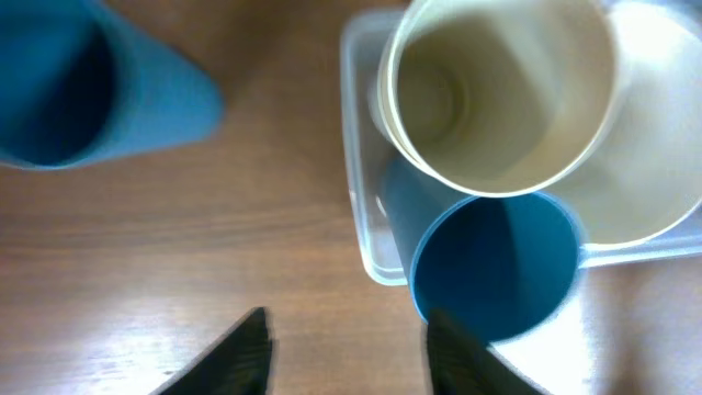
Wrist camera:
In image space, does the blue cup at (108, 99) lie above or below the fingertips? above
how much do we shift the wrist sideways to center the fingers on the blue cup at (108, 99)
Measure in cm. left by 19.2
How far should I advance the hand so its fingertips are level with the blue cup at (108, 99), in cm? 21.3
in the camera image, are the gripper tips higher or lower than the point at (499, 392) higher
